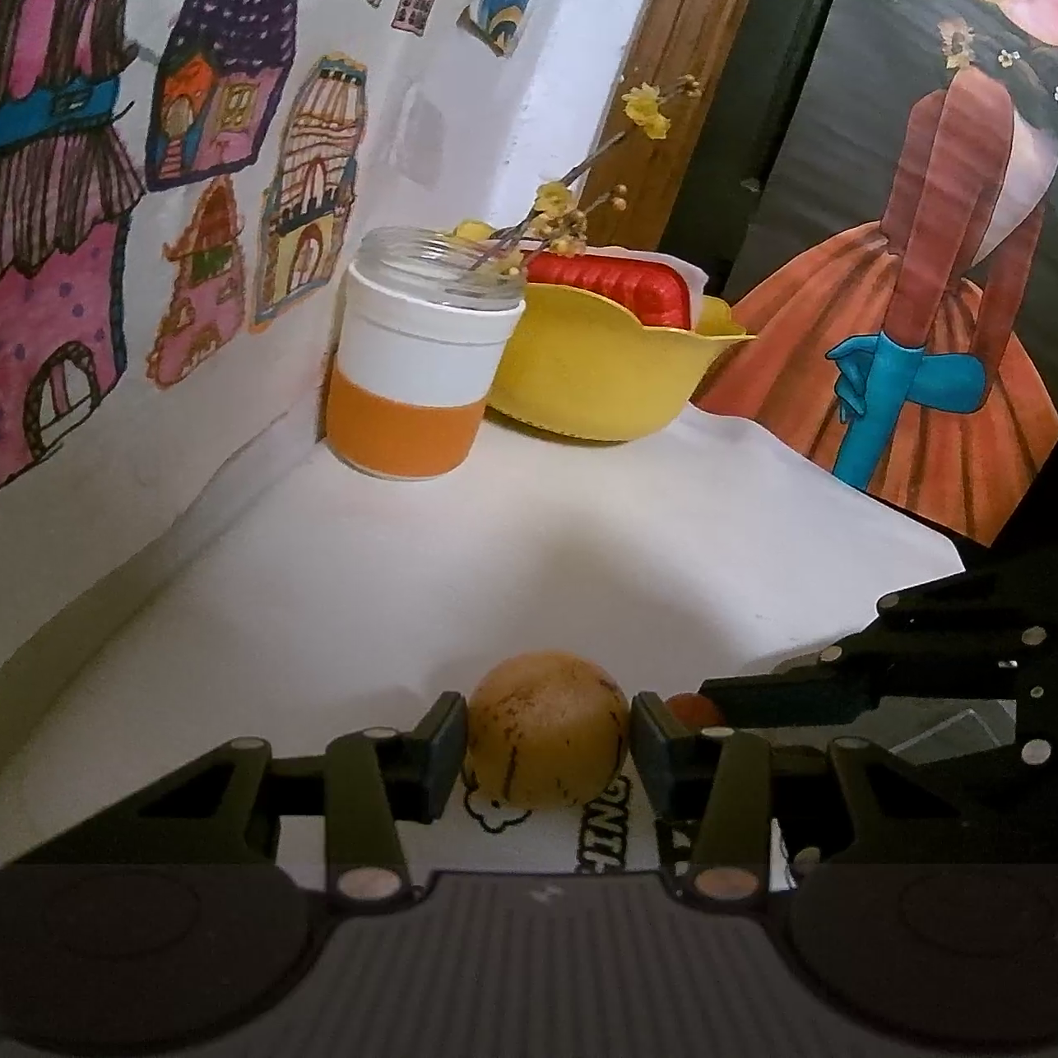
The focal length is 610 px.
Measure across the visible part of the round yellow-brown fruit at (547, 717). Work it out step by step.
True size ≈ 4.3 cm
Endpoints: (542, 810), (552, 650)
Size in the image = √((552 − 542)² + (810 − 650)²) = 160 px
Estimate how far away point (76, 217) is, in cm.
8.3
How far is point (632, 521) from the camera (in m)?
0.326
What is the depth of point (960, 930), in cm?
4.2
